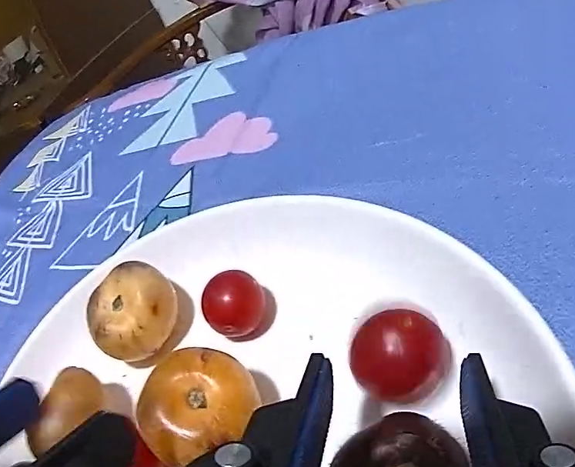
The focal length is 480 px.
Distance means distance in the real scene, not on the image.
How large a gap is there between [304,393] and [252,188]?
0.628ft

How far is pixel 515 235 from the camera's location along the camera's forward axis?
0.19m

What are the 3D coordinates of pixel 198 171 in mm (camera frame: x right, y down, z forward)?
(-62, -42, 321)

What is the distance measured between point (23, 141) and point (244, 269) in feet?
3.33

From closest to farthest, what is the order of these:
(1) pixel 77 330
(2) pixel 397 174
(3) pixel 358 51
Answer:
(1) pixel 77 330, (2) pixel 397 174, (3) pixel 358 51

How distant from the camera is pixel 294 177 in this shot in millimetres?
273

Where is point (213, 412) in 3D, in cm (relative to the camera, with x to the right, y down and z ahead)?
(-2.5, 5.5, 14.1)

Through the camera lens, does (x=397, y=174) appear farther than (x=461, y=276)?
Yes

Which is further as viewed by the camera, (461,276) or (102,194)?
(102,194)

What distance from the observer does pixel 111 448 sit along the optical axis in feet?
0.37

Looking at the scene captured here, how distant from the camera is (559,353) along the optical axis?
4.32 inches

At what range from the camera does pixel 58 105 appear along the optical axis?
0.97 m

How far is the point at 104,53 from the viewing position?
1092 millimetres

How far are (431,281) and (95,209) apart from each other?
28.2 cm

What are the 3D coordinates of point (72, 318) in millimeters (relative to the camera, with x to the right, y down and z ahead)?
(-110, 40, 219)

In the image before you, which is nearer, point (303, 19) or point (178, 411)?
point (178, 411)

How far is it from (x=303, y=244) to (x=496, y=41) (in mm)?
218

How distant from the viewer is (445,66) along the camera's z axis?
292 millimetres

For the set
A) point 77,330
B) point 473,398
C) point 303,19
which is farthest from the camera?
point 303,19

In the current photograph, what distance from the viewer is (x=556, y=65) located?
252 mm

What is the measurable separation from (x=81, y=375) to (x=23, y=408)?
3.2 centimetres

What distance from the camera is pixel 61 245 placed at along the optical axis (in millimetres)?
339
